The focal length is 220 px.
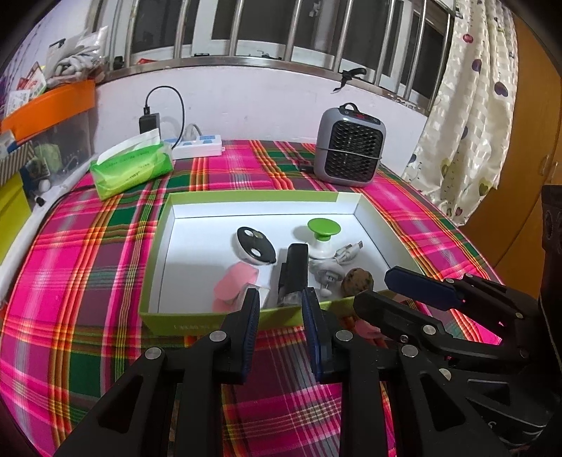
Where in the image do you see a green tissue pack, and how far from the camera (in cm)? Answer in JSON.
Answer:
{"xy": [132, 169], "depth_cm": 26.1}

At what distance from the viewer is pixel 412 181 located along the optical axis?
695 millimetres

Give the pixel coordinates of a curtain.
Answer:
(467, 105)

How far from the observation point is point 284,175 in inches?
14.25

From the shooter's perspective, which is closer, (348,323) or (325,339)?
(325,339)

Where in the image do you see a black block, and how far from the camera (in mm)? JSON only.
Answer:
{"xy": [293, 271], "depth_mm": 169}

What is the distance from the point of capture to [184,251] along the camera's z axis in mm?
200

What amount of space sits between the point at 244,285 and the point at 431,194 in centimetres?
78.5

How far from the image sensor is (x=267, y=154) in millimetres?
436

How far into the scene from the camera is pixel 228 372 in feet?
0.211

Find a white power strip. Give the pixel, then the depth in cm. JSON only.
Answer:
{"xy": [197, 146], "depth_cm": 37.1}

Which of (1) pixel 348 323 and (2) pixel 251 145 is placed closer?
(1) pixel 348 323

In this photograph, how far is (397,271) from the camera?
0.135 meters

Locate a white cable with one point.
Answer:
(337, 260)

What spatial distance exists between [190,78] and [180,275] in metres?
0.482

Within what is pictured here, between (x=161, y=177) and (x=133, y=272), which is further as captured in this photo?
(x=161, y=177)

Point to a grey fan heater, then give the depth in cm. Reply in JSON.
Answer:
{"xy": [348, 155], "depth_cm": 32.2}

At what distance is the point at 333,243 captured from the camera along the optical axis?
0.790 feet

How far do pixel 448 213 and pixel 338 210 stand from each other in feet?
2.319

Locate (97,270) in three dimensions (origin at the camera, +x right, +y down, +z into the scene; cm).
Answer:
(-18.7, 3.3, 16.1)

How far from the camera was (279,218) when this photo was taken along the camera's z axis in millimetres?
260

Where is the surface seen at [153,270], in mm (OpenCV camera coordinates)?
(-101, 25, 149)

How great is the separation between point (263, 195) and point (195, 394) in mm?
216
